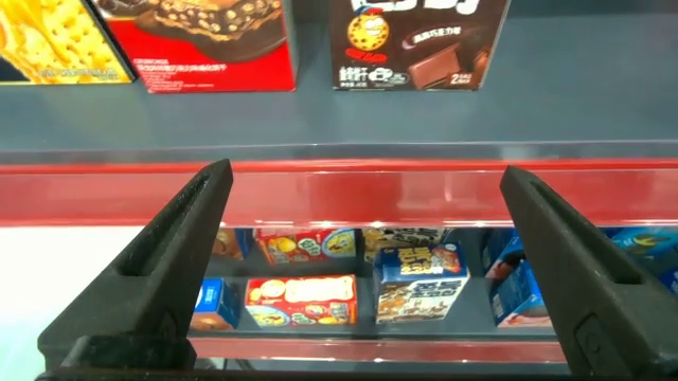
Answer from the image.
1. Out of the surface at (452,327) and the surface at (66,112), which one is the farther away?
The surface at (452,327)
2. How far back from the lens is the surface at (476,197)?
7.7 inches
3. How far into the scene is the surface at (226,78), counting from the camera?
8.6 inches
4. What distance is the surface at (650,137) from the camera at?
7.7 inches
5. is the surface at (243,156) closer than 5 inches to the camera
No
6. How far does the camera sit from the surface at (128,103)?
8.9 inches
